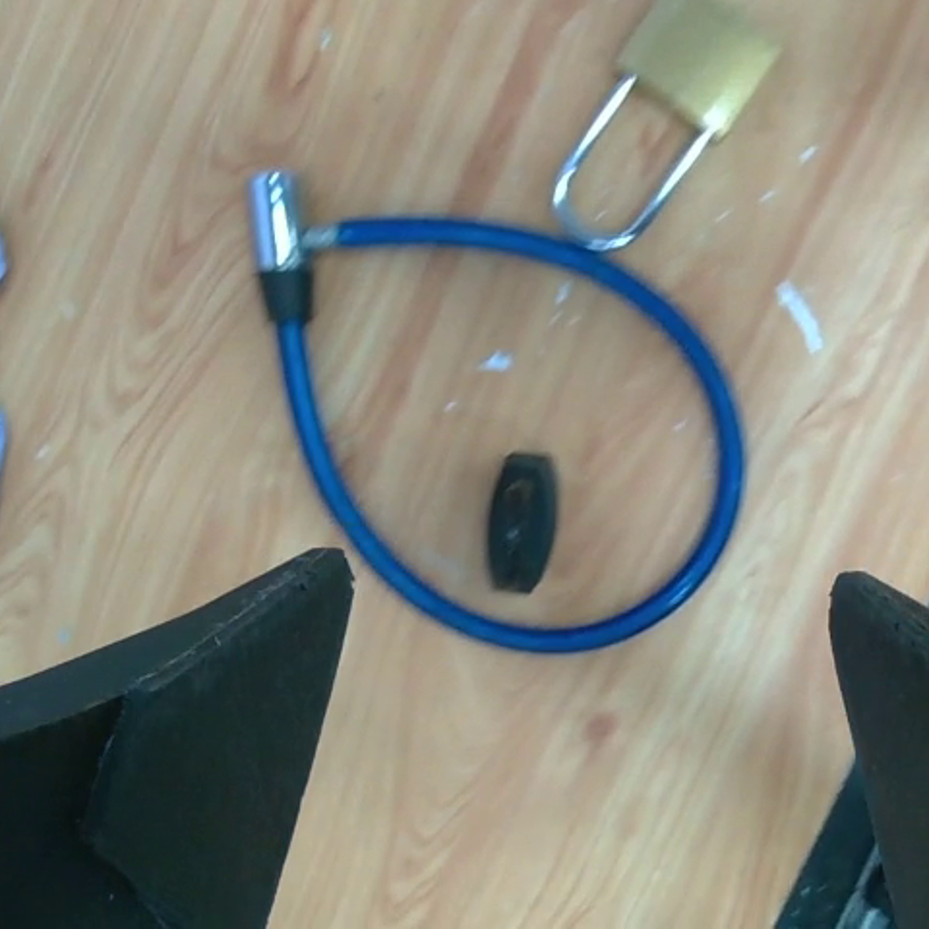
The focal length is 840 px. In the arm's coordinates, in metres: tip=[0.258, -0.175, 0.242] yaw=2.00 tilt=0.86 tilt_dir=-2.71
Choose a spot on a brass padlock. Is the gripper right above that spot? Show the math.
Brass padlock: pixel (695, 62)
Going straight down, the gripper lands at: (595, 505)
Gap right in the image ~ 0.040 m
Gap up in the image ~ 0.190 m
Image right, in the arm's axes = (cos(yaw), sin(yaw)) = (cos(2.00), sin(2.00)) = (-0.416, 0.909)
Image up, in the arm's axes = (-sin(yaw), cos(yaw)) = (-0.909, -0.416)
Move = gap right * image right + gap up * image up = 0.040 * (-0.416, 0.909) + 0.190 * (-0.909, -0.416) = (-0.189, -0.043) m
Target = tip + move = (0.258, -0.175) + (-0.189, -0.043) = (0.069, -0.218) m
Distance to move = sqrt((-0.189)**2 + (-0.043)**2) = 0.194 m
Lined up (within 0.02 m)? 0.194 >= 0.02, so no
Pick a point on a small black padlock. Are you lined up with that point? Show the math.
Small black padlock: pixel (521, 519)
Going straight down, the gripper lands at: (595, 505)
Gap right in the image ~ -0.028 m
Gap up in the image ~ -0.003 m
Image right, in the arm's axes = (cos(yaw), sin(yaw)) = (cos(2.00), sin(2.00)) = (-0.416, 0.909)
Image up, in the arm's axes = (-sin(yaw), cos(yaw)) = (-0.909, -0.416)
Move = gap right * image right + gap up * image up = -0.028 * (-0.416, 0.909) + (-0.003) * (-0.909, -0.416) = (0.014, -0.024) m
Target = tip + move = (0.258, -0.175) + (0.014, -0.024) = (0.272, -0.199) m
Distance to move = sqrt(0.014**2 + (-0.024)**2) = 0.028 m
Lined up (within 0.02 m)? 0.028 >= 0.02, so no
